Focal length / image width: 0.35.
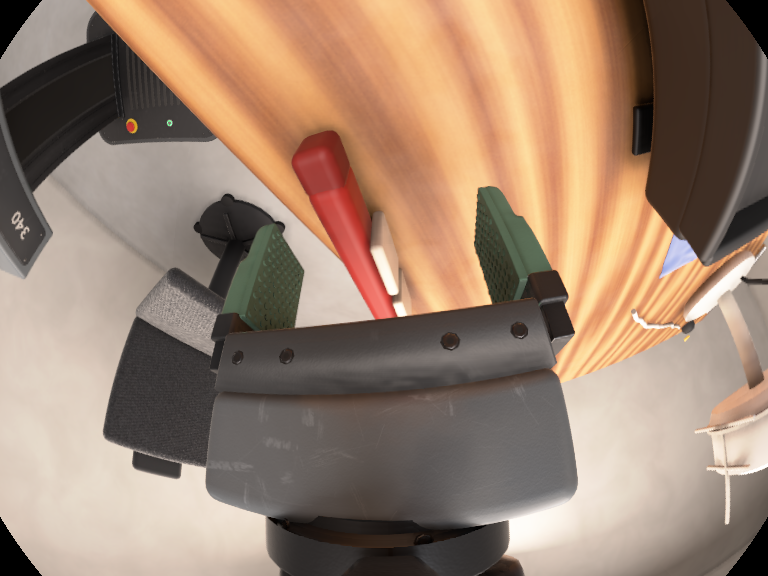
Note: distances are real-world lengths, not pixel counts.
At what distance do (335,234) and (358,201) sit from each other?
2.2cm

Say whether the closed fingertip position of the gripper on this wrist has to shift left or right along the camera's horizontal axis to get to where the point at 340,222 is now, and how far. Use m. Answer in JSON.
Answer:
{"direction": "left", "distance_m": 0.020}

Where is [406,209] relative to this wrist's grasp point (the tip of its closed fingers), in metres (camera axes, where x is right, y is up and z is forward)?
(0.017, 0.025, 0.044)

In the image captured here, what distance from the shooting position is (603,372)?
1.472 m

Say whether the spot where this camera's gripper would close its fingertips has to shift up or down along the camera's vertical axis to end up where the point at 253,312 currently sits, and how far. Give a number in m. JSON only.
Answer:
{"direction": "down", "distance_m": 0.036}

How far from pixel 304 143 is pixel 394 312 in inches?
5.68

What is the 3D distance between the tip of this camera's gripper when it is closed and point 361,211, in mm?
27

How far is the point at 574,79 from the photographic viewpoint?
0.090 meters

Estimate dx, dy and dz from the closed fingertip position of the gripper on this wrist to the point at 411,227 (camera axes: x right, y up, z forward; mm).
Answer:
(22, 16, 57)

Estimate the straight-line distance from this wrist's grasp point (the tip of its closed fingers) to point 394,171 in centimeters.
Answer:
4.7

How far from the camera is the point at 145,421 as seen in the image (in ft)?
2.033

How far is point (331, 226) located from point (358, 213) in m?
0.016

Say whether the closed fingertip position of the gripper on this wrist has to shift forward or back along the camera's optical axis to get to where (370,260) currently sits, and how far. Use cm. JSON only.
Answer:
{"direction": "forward", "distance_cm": 3.6}

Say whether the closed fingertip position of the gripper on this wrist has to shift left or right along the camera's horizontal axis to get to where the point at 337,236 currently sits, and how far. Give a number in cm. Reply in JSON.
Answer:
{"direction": "left", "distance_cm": 2.3}

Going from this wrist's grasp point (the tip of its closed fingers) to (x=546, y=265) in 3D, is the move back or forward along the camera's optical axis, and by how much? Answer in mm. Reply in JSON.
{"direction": "back", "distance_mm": 52}

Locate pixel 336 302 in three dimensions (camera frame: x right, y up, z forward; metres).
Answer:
(-0.287, -0.088, 1.610)

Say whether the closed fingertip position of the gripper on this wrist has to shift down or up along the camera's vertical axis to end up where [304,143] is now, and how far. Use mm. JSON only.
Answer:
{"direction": "up", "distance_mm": 44}

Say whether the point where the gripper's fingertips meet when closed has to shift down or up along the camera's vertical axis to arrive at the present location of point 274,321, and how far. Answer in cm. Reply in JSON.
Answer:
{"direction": "down", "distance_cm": 4.2}

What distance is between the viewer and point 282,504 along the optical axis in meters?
0.045

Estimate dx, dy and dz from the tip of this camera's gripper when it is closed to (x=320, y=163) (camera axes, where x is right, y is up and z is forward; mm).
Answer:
(-26, 29, -19)
